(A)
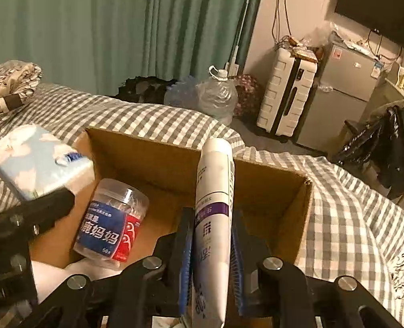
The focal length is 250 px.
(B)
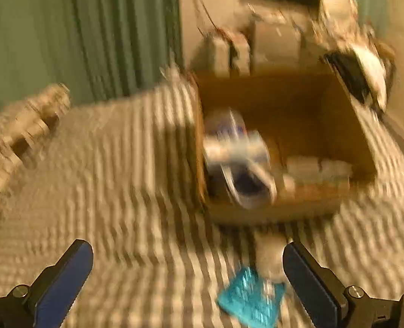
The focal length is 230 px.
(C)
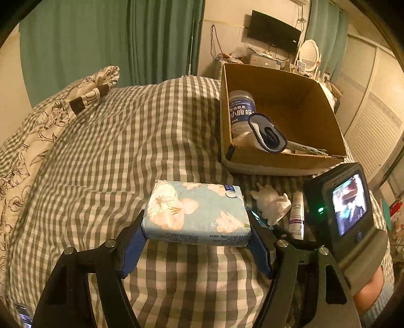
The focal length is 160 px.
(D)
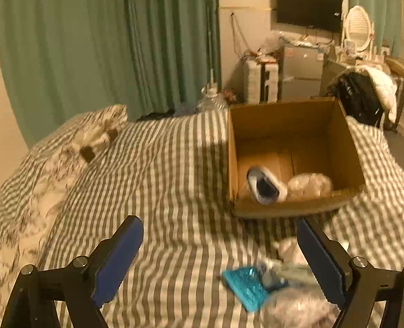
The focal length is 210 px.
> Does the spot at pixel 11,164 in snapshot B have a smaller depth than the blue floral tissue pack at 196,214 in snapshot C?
No
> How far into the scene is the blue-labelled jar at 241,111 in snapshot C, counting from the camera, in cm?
24.6 cm
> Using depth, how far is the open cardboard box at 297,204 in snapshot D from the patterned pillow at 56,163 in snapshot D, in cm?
52.2 cm
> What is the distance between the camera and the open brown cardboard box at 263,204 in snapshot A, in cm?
22.9 cm
